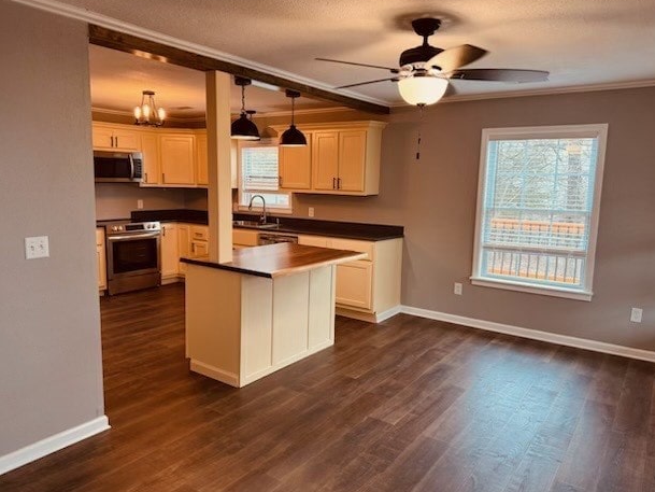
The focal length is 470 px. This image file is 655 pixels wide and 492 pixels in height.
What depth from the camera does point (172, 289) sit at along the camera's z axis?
6.58 meters

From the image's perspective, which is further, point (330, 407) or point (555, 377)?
point (555, 377)

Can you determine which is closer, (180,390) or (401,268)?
(180,390)

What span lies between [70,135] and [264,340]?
6.55 ft

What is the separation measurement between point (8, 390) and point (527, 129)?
4649 mm

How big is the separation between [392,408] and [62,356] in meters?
2.10

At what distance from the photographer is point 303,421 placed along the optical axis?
121 inches

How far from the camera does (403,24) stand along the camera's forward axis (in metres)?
2.75

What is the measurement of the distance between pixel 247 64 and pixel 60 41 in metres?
1.43

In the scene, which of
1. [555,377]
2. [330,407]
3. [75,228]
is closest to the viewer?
[75,228]

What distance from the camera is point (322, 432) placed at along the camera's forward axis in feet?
9.69

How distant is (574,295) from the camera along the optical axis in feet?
14.9

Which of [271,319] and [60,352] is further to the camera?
[271,319]

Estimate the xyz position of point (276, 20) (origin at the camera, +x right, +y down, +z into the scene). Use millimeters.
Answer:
(-293, -1302, 2723)

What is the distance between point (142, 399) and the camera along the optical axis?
3313mm

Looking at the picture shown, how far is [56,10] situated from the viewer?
2.46 meters

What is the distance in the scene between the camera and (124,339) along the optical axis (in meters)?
4.50

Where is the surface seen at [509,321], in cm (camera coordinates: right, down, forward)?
(190, 79, 495)

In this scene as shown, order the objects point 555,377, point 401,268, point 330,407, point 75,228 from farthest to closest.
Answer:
point 401,268
point 555,377
point 330,407
point 75,228

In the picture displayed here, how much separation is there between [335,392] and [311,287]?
0.99 metres

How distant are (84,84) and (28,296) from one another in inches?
47.3

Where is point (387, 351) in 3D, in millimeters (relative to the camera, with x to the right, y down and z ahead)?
(557, 975, 4377)

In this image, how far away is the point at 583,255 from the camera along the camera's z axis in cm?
452
